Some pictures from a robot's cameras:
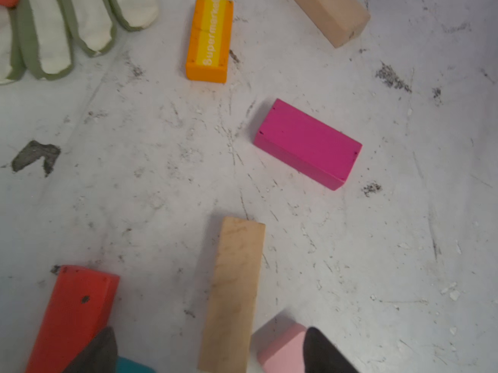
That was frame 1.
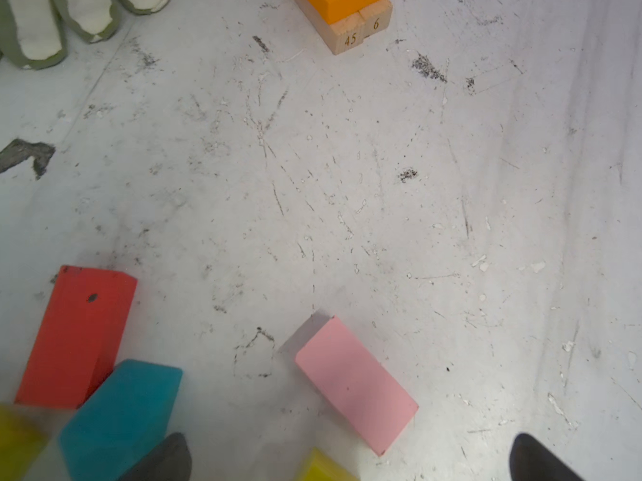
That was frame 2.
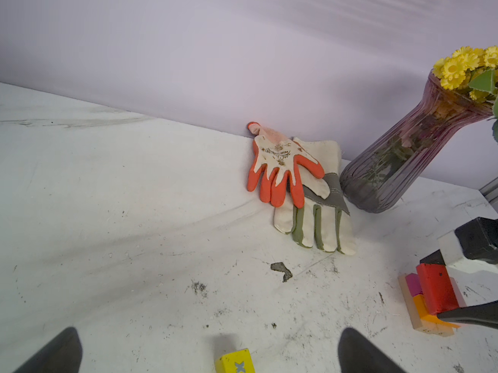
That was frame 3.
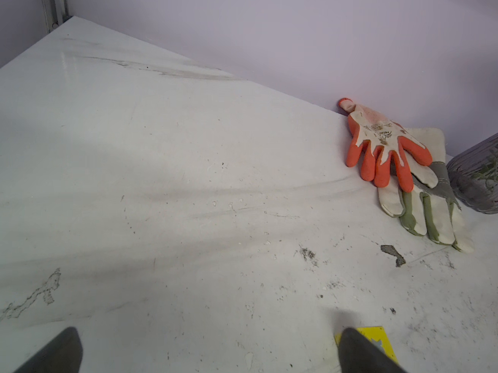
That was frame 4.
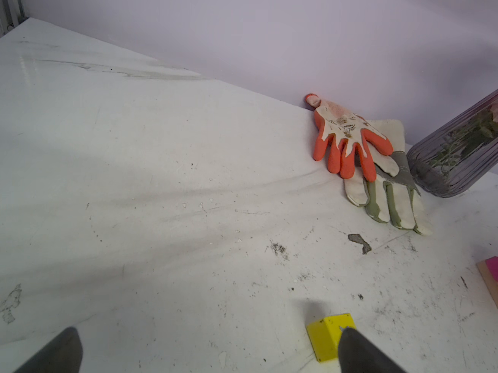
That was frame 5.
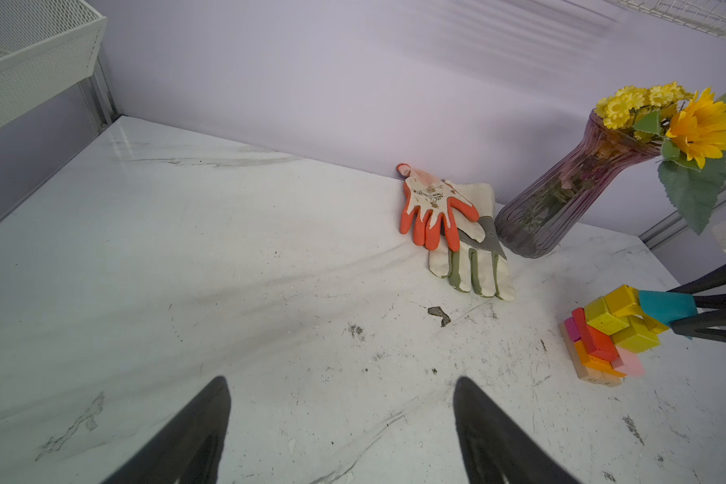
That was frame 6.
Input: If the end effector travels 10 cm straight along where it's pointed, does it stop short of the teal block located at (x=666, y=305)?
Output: yes
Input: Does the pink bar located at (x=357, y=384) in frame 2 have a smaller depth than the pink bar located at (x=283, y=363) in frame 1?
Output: no
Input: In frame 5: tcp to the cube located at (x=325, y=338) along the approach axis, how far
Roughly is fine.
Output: 8 cm
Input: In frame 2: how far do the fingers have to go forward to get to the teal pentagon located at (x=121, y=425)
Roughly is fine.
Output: 3 cm
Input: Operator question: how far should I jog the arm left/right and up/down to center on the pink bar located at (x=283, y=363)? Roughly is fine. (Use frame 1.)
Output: 4 cm to the right, 4 cm down
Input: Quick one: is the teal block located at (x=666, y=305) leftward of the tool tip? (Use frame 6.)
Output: no
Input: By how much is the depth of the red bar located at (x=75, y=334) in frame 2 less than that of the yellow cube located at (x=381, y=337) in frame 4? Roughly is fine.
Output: 6 cm
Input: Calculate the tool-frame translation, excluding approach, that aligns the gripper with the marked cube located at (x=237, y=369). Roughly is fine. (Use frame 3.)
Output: 3 cm to the right, 16 cm down
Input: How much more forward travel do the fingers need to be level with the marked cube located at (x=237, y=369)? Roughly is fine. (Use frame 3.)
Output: 9 cm
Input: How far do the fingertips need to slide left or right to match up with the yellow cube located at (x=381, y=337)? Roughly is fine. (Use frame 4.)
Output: 14 cm to the right
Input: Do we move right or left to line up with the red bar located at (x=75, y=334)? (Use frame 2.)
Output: left
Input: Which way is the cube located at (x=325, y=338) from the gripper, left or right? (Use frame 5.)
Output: right
